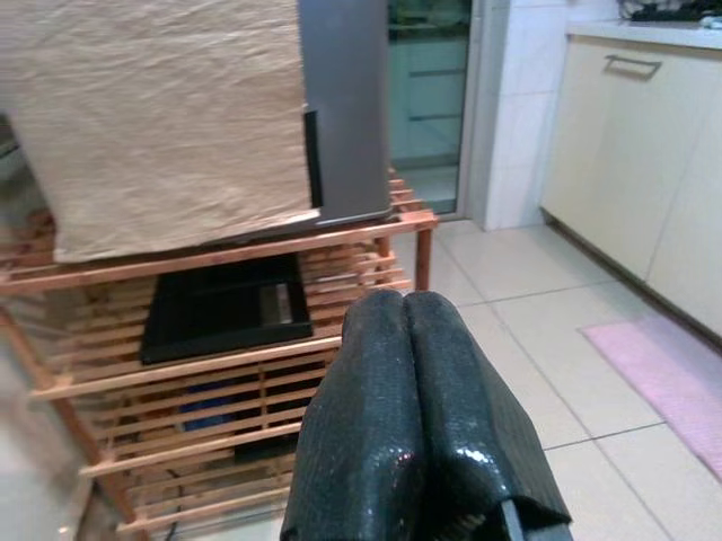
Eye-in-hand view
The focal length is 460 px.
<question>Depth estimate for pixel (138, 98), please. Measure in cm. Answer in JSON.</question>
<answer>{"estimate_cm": 45.1}</answer>
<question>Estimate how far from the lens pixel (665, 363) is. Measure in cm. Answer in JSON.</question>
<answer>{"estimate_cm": 114.5}</answer>
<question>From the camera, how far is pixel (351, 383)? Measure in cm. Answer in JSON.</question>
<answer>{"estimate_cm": 6.4}</answer>
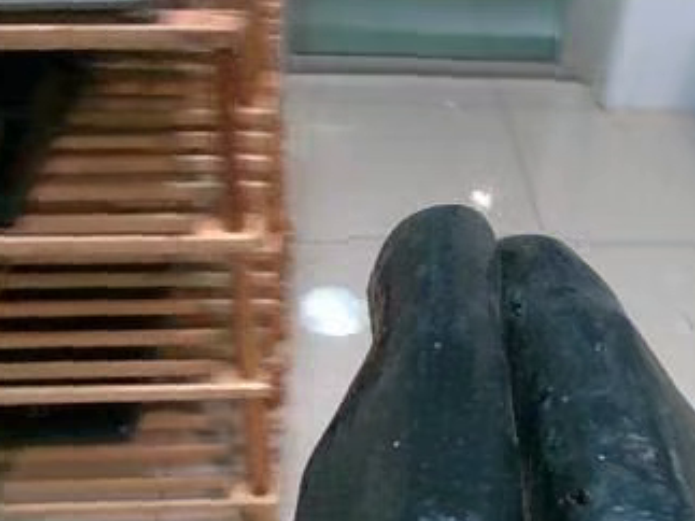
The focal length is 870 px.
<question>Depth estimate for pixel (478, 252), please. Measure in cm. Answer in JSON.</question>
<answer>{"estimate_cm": 8.6}</answer>
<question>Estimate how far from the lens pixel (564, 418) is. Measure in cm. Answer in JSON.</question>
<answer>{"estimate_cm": 6.3}</answer>
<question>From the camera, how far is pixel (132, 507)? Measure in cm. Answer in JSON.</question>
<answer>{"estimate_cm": 88.3}</answer>
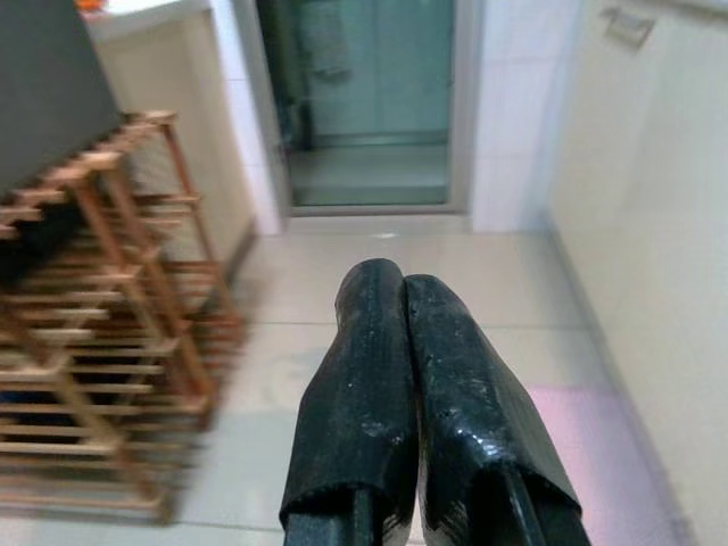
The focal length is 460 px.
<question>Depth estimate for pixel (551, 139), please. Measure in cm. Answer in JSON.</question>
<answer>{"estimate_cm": 117.4}</answer>
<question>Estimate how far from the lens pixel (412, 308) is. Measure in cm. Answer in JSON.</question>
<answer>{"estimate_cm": 7.9}</answer>
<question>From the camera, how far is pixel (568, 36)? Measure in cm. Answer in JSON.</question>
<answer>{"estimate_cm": 104.7}</answer>
